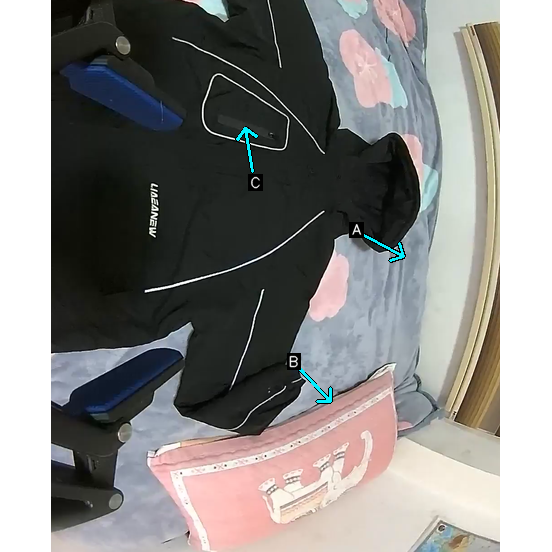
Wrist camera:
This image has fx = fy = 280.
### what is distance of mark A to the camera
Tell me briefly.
Mark A appears at a camera distance of 29.2 inches.

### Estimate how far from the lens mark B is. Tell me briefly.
In camera coordinates, mark B has a depth of 26.9 inches.

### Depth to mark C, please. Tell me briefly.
Mark C is at a depth of 15.8 inches.

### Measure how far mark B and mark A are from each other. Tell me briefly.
The segment joining mark B and mark A has a length of 17.7 inches.

